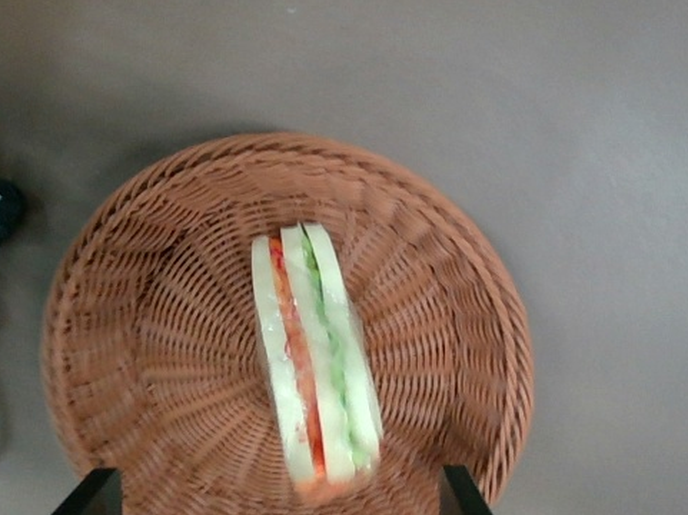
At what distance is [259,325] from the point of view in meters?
0.30

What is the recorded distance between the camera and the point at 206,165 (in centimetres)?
30.2

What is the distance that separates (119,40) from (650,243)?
1.169 feet

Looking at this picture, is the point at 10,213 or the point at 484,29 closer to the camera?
the point at 484,29

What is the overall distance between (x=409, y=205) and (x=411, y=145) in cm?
6.1

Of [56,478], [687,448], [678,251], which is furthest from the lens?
[56,478]

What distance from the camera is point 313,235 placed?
0.33m

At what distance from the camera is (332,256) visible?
318 millimetres

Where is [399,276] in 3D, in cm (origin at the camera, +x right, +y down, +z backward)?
(3.5, 1.2, -34.6)

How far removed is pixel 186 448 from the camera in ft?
1.26

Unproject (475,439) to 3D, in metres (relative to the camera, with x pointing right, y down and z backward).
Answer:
(0.081, 0.112, -0.340)

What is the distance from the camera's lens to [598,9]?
1.047 feet

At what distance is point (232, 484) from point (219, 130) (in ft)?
0.79

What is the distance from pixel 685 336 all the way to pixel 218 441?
0.32 m

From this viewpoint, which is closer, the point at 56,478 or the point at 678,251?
the point at 678,251

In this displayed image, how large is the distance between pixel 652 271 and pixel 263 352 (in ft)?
0.82

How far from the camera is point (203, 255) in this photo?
357mm

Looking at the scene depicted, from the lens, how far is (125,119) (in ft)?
1.16

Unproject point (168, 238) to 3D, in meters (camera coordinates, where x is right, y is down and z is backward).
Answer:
(-0.112, -0.012, -0.356)

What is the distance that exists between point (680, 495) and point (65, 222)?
18.14 inches

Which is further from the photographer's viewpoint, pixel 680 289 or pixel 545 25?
pixel 680 289

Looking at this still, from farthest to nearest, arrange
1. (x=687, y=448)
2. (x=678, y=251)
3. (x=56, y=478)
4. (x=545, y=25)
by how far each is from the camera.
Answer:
(x=56, y=478), (x=687, y=448), (x=678, y=251), (x=545, y=25)

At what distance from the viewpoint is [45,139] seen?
36.2cm
